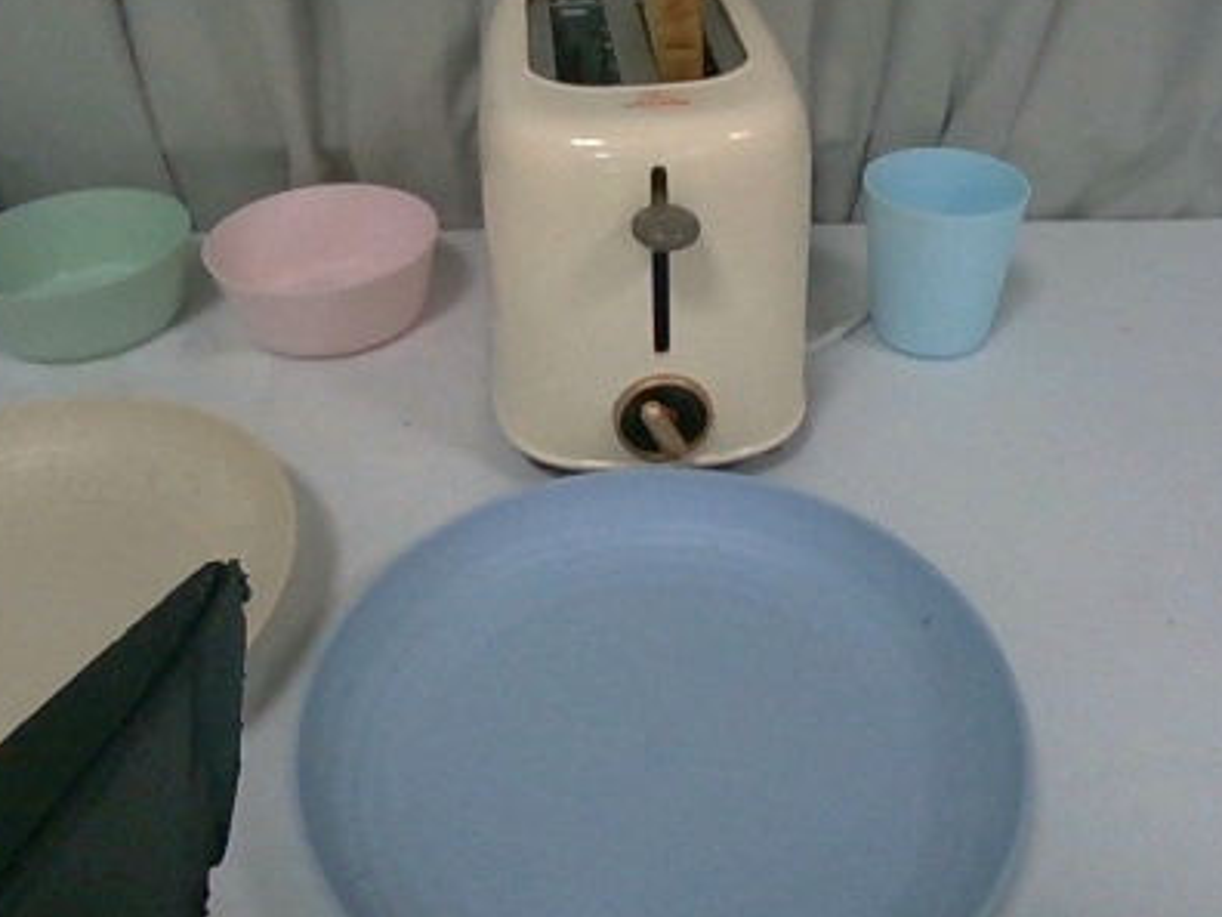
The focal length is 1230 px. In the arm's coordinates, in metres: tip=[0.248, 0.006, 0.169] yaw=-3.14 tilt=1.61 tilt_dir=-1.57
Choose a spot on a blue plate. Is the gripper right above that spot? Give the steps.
Blue plate: pixel (658, 745)
Where the gripper would land: below the image
Offset right in the image ≈ 0.003 m
Offset up in the image ≈ 0.207 m
Image right, in the arm's axes = (cos(yaw), sin(yaw)) = (cos(-3.14), sin(-3.14)) = (-1.000, -0.002)
Image up, in the arm's axes = (-sin(yaw), cos(yaw)) = (0.002, -1.000)
Move = offset right * image right + offset up * image up = 0.003 * (-1.000, -0.002) + 0.207 * (0.002, -1.000) = (-0.003, -0.207) m
Target = tip + move = (0.248, 0.006) + (-0.003, -0.207) = (0.245, -0.201) m
Distance to move = sqrt((-0.003)^2 + (-0.207)^2) = 0.207 m
Lined up (within 0.02 m)? 0.207 >= 0.02, so no
